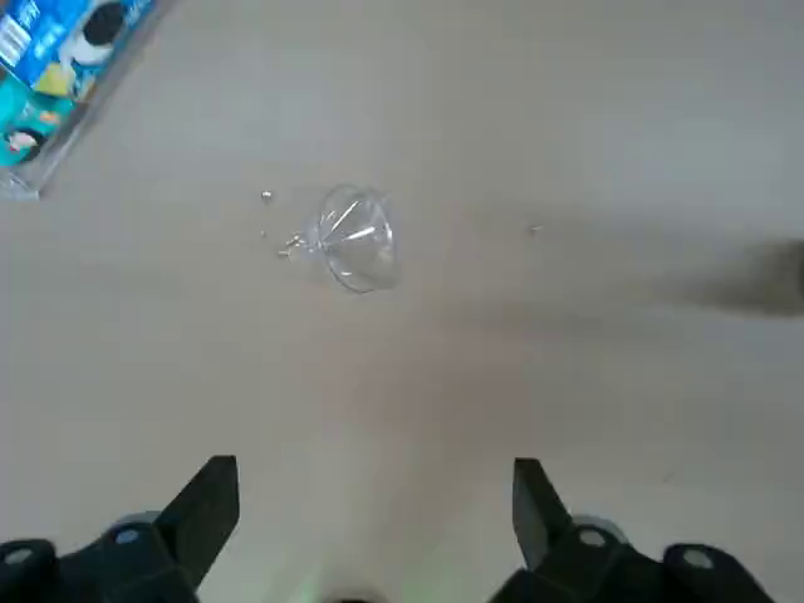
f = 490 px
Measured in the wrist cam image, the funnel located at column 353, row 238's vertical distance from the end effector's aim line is 79 millimeters up.
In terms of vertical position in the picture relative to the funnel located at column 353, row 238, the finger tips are further down.
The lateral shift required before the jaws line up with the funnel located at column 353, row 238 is 56 millimeters to the left.
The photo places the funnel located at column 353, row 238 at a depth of 554 millimeters.
